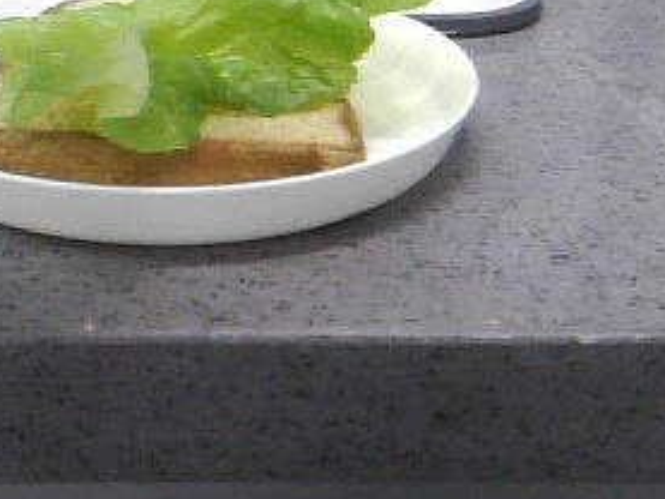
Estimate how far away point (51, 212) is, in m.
0.283
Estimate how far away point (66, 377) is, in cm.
26.3
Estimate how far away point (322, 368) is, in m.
0.261
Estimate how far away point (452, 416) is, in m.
0.266
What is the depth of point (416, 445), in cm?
26.9
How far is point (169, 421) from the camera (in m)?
0.267
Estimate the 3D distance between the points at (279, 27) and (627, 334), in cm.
12.7
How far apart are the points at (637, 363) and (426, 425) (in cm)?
4.8
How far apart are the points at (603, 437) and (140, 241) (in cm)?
11.6
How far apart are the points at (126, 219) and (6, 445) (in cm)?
5.9
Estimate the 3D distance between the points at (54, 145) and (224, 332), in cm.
7.6
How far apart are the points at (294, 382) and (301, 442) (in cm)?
1.6
